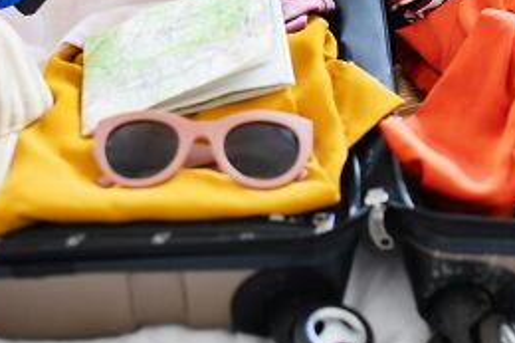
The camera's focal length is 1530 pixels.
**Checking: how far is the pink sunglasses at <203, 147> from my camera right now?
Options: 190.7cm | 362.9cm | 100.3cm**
100.3cm

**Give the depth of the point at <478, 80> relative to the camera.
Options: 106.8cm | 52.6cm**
106.8cm

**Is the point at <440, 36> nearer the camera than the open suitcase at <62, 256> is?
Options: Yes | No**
No

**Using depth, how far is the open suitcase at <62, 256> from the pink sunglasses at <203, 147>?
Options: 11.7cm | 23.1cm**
11.7cm

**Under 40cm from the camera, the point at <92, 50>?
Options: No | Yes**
No

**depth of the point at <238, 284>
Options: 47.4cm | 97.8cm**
97.8cm

